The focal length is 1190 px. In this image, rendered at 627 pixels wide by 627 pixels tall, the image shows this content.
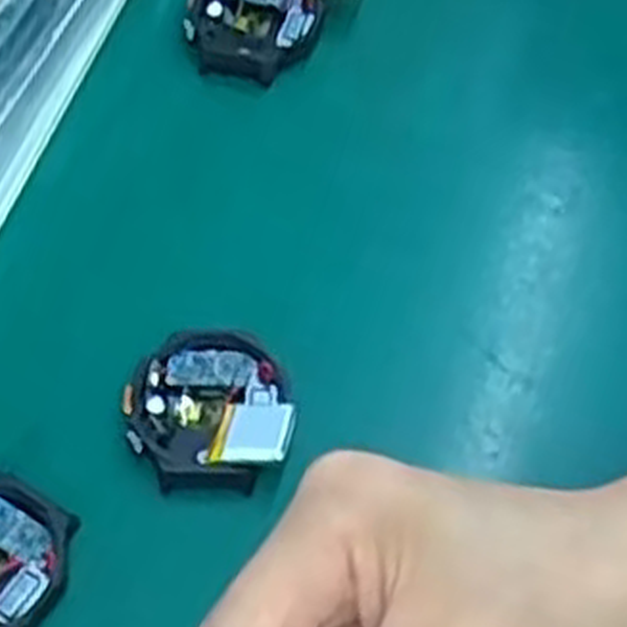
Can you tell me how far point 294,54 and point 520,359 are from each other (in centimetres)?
15.0

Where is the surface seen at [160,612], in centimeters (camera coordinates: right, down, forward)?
(-4.4, 8.6, 33.5)

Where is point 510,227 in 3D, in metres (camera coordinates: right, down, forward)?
(0.066, -0.029, 0.414)

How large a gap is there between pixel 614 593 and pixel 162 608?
147 mm

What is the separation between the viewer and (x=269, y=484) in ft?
1.156

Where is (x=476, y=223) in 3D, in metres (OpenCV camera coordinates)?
(0.055, -0.030, 0.416)

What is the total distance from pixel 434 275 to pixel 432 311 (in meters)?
0.016

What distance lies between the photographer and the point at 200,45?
0.451 meters

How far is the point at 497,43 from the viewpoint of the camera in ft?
1.515

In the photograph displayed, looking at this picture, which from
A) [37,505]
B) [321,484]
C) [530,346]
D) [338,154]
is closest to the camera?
[321,484]

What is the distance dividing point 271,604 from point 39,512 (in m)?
0.135

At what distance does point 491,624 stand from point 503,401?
0.154 m

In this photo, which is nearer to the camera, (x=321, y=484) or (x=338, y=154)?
(x=321, y=484)

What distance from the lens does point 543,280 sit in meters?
0.401

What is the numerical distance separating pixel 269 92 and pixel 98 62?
0.065m

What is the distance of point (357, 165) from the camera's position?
16.89 inches

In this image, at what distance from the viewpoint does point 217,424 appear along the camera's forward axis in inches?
14.16

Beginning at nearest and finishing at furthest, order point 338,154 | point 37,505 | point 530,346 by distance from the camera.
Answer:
point 37,505 → point 530,346 → point 338,154

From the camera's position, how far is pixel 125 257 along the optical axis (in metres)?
0.400

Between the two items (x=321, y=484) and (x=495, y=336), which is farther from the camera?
(x=495, y=336)

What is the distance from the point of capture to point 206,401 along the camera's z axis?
36.9cm

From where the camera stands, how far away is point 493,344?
0.386m

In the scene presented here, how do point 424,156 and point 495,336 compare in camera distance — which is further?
point 424,156
